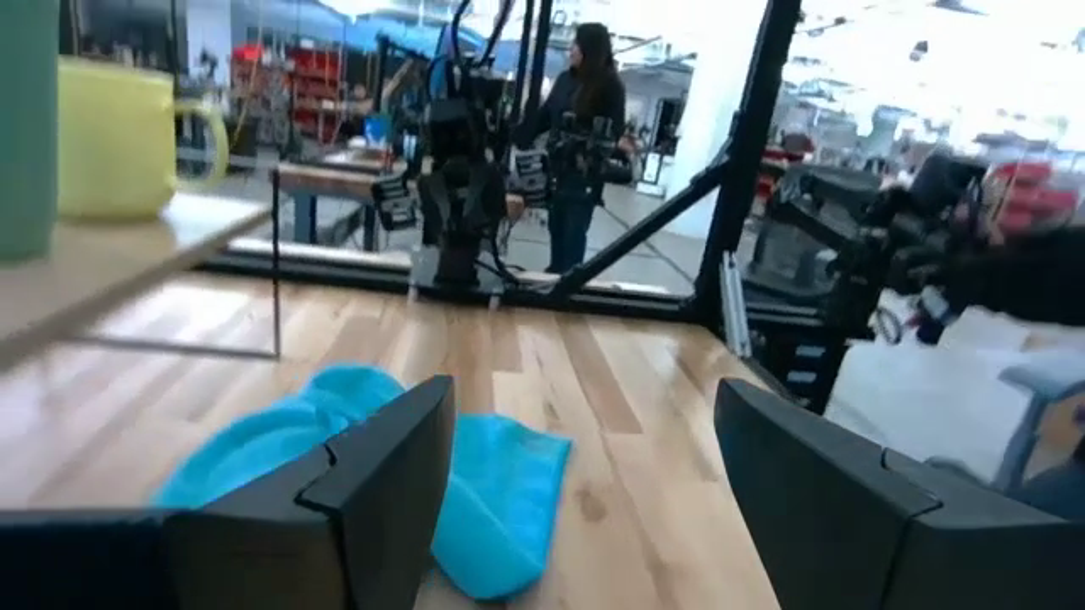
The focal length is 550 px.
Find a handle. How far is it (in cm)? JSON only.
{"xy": [187, 107], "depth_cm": 36.5}
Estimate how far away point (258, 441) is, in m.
0.347
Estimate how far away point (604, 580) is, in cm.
32.4
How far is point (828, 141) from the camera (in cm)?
459.0
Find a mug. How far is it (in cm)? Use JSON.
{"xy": [119, 109], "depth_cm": 32.8}
